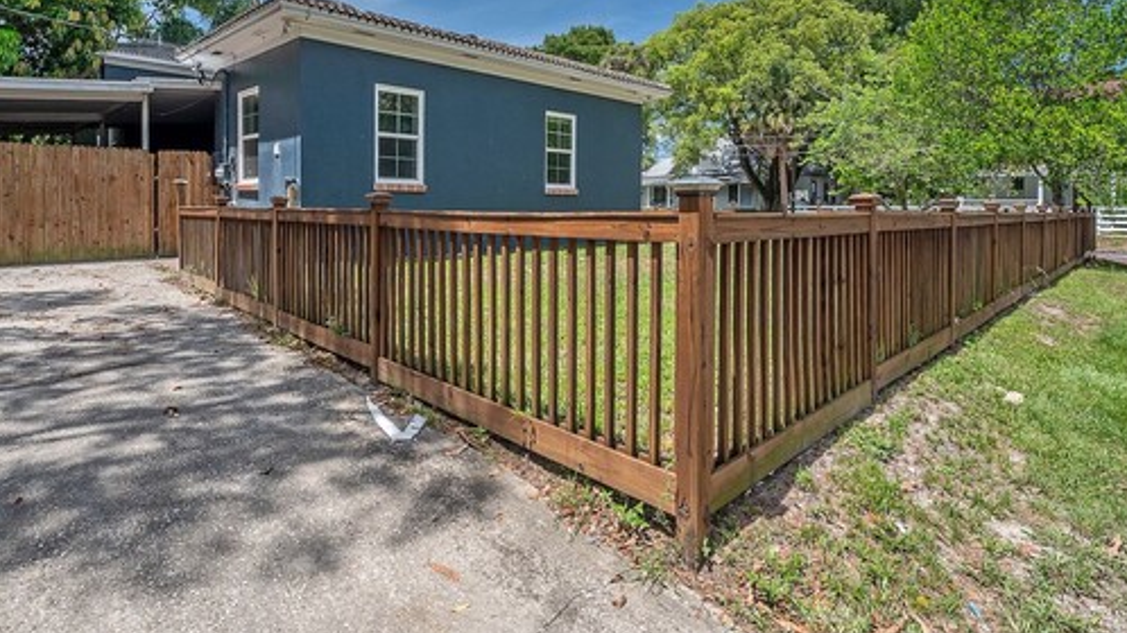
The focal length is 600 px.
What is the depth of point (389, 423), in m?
3.227
